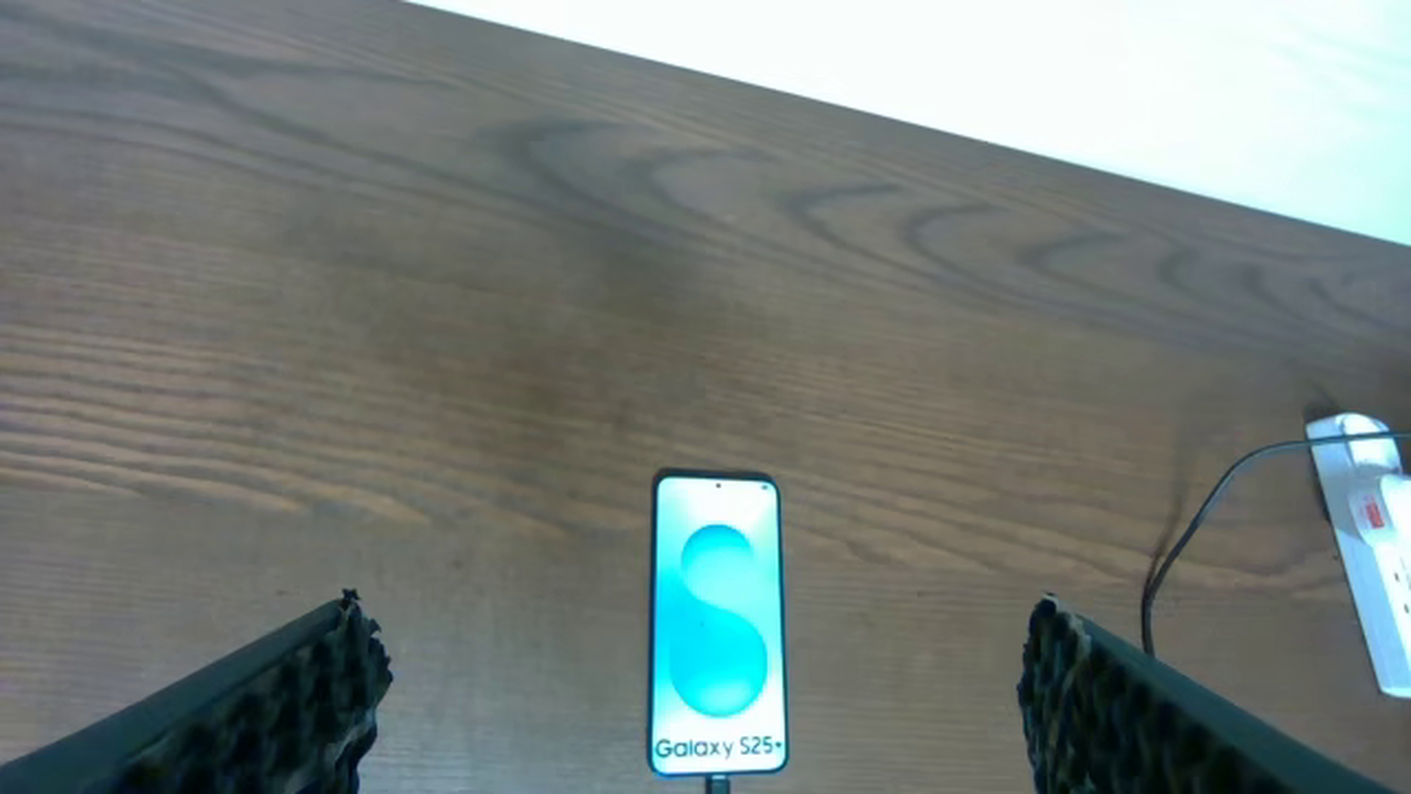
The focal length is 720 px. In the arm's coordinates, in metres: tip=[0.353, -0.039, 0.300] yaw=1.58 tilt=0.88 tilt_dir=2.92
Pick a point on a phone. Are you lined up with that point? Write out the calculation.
Phone: pixel (717, 687)
Where the gripper would land if lowered vertically: (548, 680)
Gap right in the image ≈ 0.090 m
Gap up in the image ≈ -0.002 m
Image right, in the arm's axes = (cos(yaw), sin(yaw)) = (cos(1.58), sin(1.58)) = (-0.009, 1.000)
Image up, in the arm's axes = (-sin(yaw), cos(yaw)) = (-1.000, -0.009)
Move = gap right × image right + gap up × image up = 0.090 × (-0.009, 1.000) + (-0.002) × (-1.000, -0.009) = (0.001, 0.090) m
Target = tip + move = (0.353, -0.039) + (0.001, 0.090) = (0.354, 0.051) m
Length of the move = √(0.001² + 0.090²) = 0.090 m
Lined up (within 0.02 m)? 0.090 ≥ 0.02, so no
